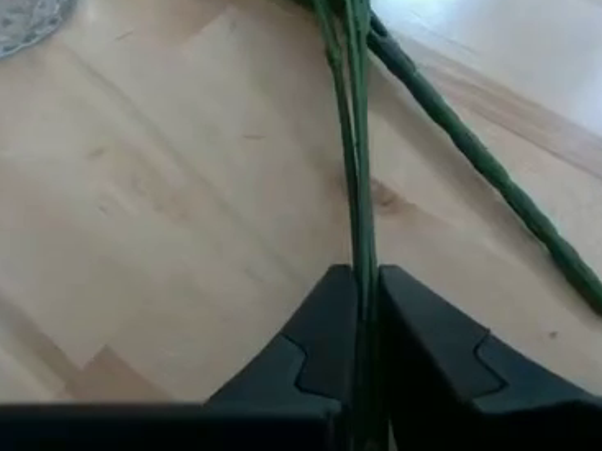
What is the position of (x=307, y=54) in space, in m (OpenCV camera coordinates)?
(0.002, -0.043, 0.132)

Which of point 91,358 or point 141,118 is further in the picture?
point 141,118

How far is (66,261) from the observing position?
11.0cm

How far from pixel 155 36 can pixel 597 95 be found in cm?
11.1

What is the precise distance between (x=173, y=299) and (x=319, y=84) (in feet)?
0.199

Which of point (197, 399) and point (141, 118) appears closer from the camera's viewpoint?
point (197, 399)

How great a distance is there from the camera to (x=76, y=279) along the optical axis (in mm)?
108

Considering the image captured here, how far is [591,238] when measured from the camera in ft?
0.353

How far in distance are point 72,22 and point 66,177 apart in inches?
1.90

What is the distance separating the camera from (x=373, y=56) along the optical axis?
0.131m

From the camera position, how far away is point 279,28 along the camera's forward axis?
0.447 ft

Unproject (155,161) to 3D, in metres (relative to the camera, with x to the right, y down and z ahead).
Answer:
(-0.032, -0.014, 0.120)

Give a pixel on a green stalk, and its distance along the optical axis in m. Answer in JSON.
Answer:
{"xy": [353, 143], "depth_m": 0.119}

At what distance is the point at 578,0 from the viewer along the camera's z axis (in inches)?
5.40

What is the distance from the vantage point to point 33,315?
0.345ft

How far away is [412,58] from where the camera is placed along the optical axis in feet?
0.427

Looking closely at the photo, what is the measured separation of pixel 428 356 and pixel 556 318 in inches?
1.77
